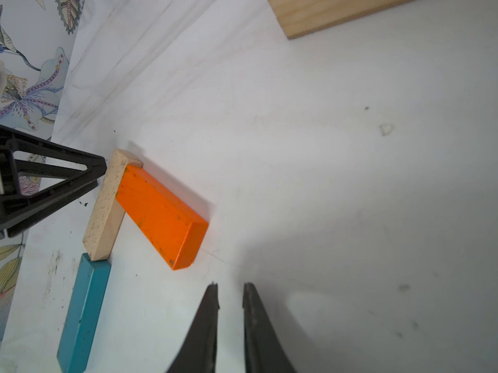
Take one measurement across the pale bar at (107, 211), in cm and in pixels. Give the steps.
Actual size ≈ 8.9 cm
Endpoints: (91, 259), (129, 152)
Size in pixels = √((129 − 91)² + (259 − 152)²) = 114 px
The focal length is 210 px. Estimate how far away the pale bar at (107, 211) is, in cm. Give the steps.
Distance from the camera = focal length × actual size / size in pixels = 210 × 8.9 / 114 = 16.4 cm
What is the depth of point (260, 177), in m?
0.104
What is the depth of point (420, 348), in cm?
6.3
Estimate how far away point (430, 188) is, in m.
0.067
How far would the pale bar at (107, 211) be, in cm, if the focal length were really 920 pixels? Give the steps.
Distance from the camera = focal length × actual size / size in pixels = 920 × 8.9 / 114 = 71.8 cm
